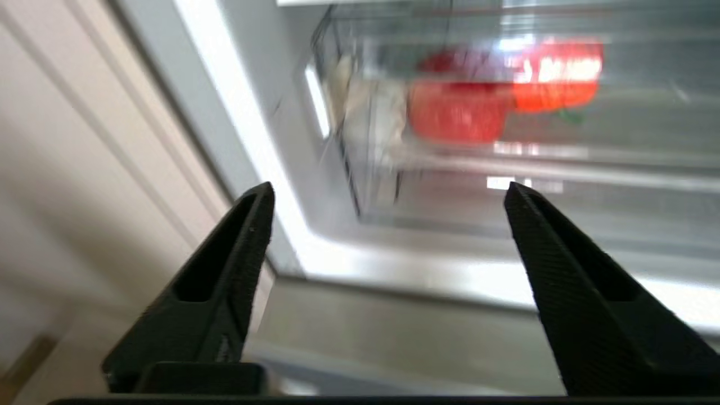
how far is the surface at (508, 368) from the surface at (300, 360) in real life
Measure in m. 0.142 metres
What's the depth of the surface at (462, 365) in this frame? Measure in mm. 242 millimetres
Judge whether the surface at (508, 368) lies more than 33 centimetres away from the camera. No
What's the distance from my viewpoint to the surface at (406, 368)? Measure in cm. 24.6 centimetres
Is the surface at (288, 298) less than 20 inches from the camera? Yes
